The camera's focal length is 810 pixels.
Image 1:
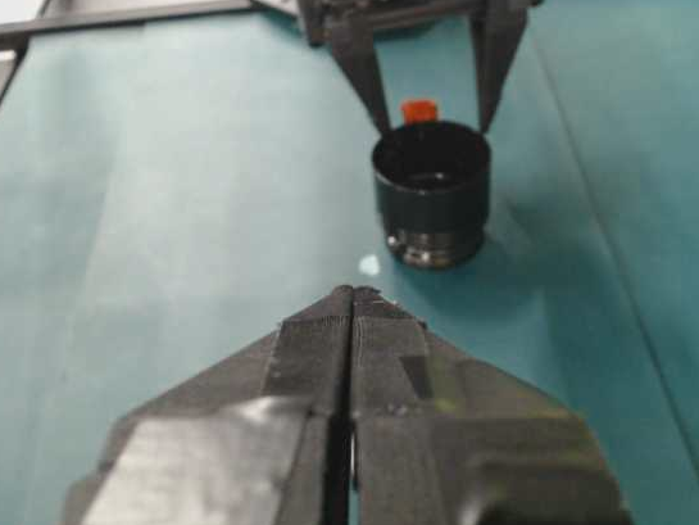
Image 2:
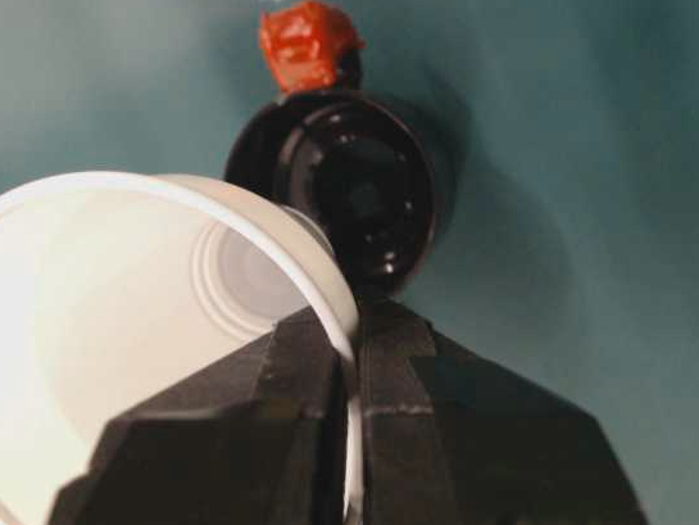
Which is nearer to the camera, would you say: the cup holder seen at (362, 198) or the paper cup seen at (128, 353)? The paper cup
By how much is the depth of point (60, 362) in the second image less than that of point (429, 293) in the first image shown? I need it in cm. 34.2 cm
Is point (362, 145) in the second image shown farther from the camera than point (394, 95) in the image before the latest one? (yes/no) No
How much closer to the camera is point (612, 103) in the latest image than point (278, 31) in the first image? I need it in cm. 48.4 cm
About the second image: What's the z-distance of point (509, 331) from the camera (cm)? 31.8 cm
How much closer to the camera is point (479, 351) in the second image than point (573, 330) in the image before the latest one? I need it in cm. 13.2 cm
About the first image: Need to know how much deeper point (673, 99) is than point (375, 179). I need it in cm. 14.9 cm
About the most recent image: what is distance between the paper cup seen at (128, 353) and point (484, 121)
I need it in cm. 19.4 cm
